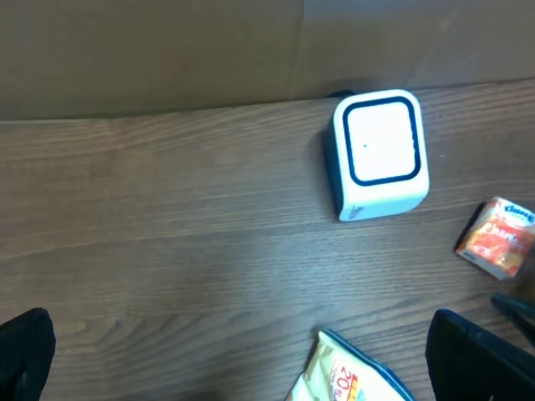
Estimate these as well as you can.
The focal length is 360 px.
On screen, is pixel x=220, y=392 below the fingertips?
Yes.
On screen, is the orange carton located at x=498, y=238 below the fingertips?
No.
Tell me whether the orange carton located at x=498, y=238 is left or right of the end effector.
Right.
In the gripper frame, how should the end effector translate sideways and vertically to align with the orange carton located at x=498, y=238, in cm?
Right by 27.8 centimeters, then down by 13.0 centimeters.
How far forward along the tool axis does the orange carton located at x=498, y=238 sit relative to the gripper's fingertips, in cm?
25.2 centimeters.
